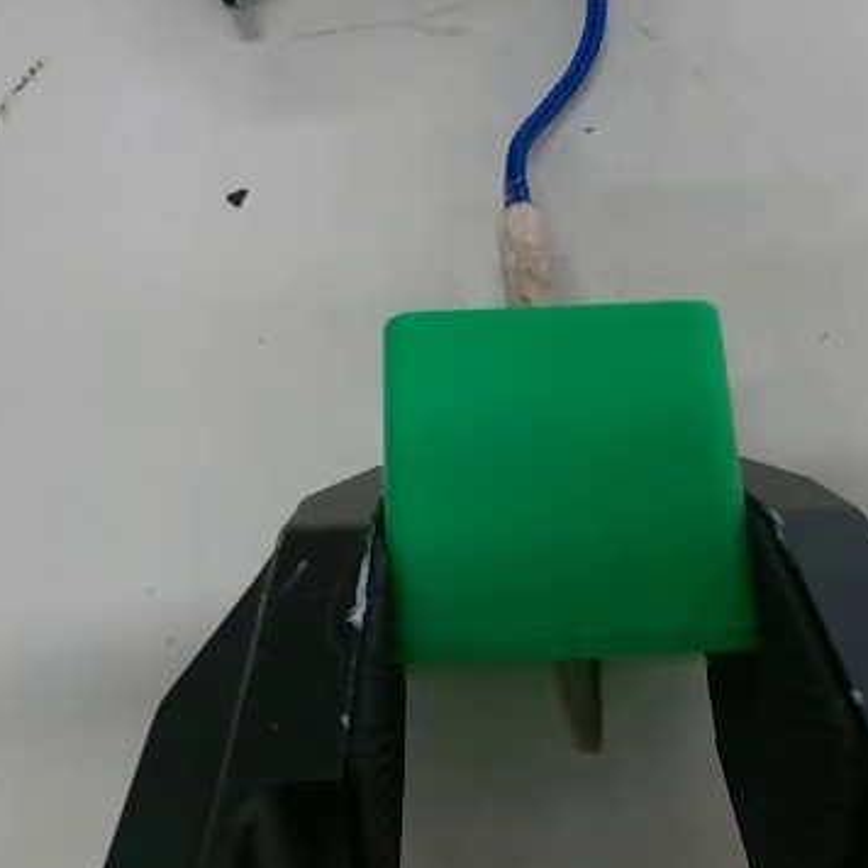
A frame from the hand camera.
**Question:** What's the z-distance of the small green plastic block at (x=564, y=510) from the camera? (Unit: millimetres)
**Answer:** 75

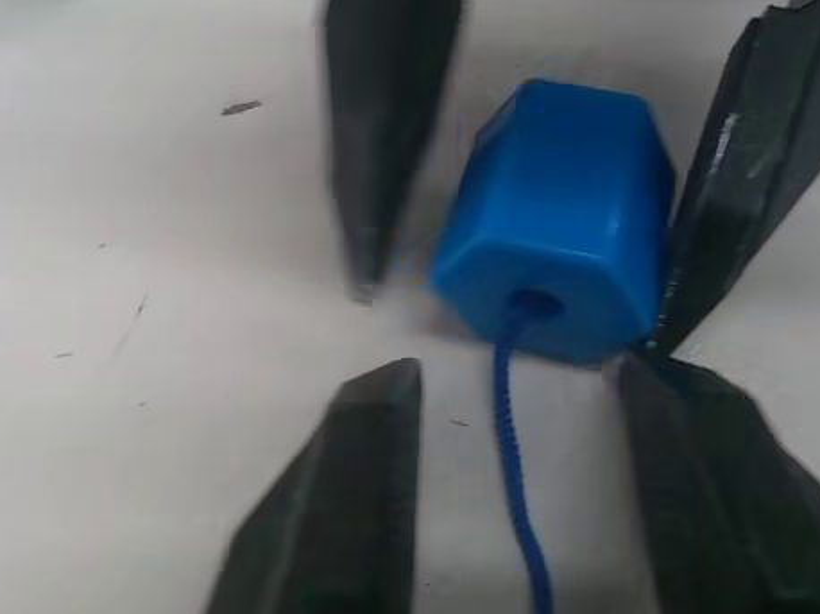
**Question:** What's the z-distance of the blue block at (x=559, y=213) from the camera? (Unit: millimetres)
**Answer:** 90

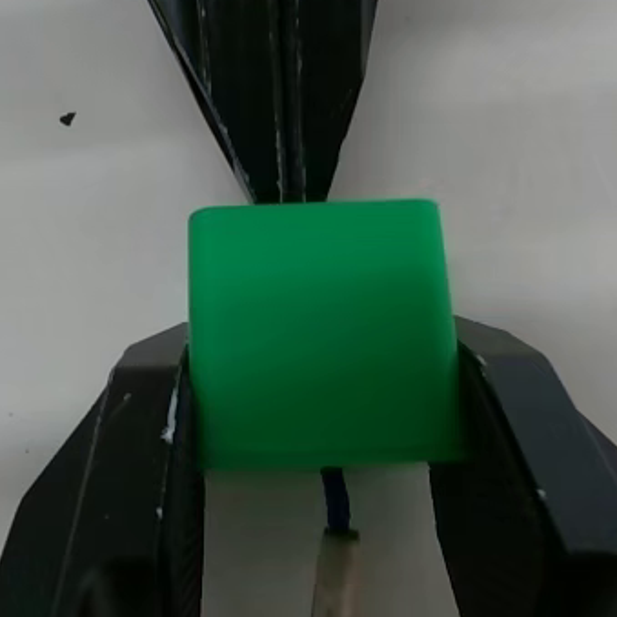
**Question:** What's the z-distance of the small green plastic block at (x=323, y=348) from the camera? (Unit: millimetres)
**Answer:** 75

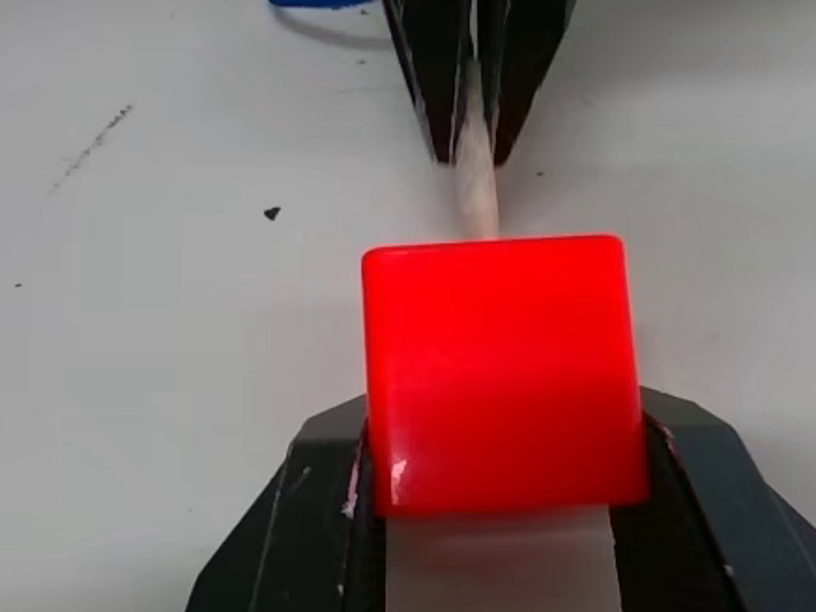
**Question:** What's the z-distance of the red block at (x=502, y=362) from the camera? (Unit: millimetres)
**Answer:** 77

